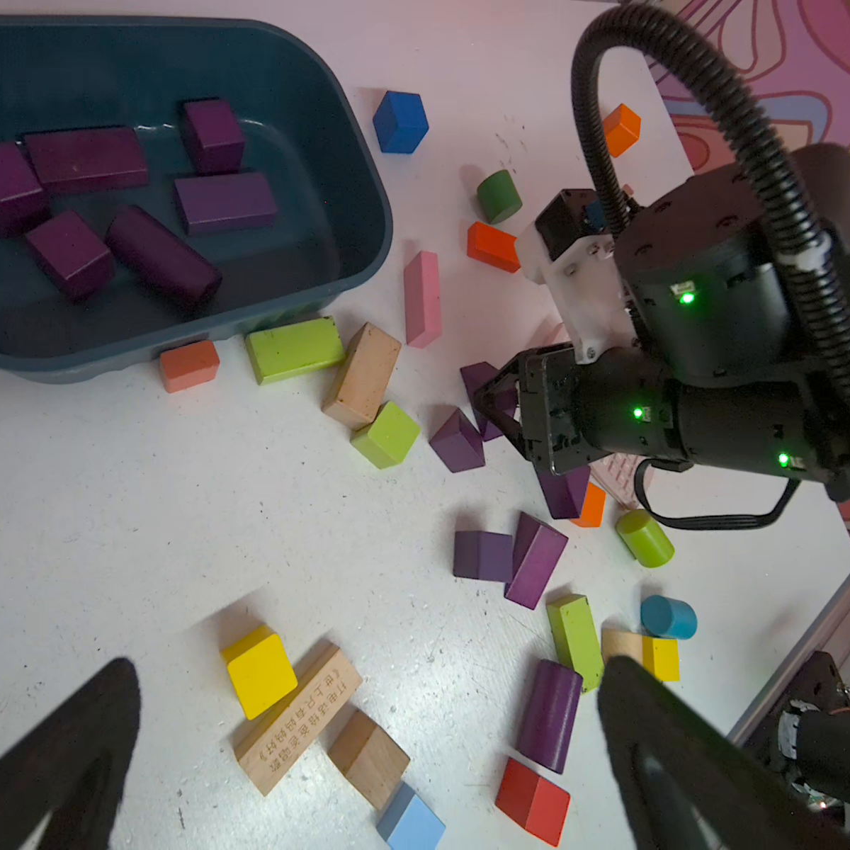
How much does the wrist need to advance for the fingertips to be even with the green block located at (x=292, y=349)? 23 centimetres
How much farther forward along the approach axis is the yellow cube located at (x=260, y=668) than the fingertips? 10 centimetres
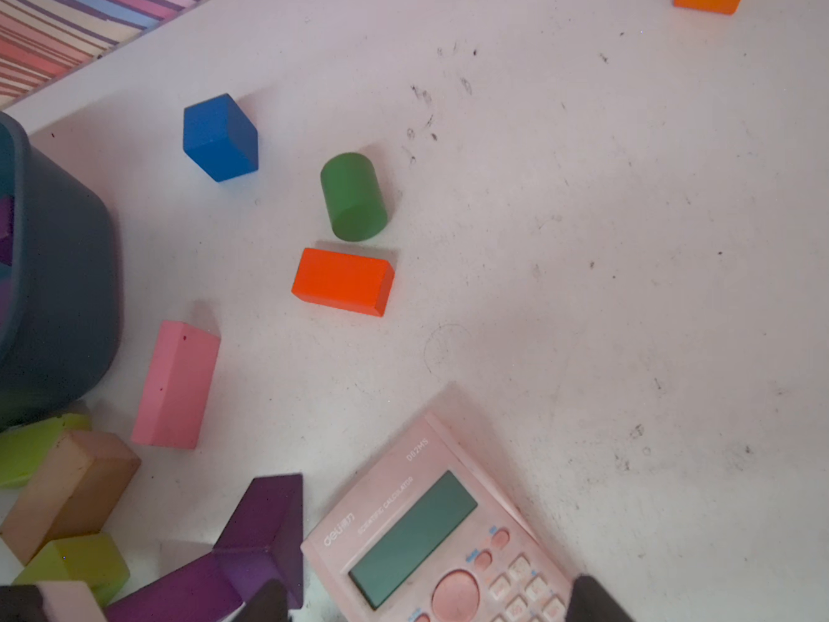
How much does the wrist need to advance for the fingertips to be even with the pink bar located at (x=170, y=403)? 12 centimetres
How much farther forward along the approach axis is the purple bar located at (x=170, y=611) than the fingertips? 6 centimetres
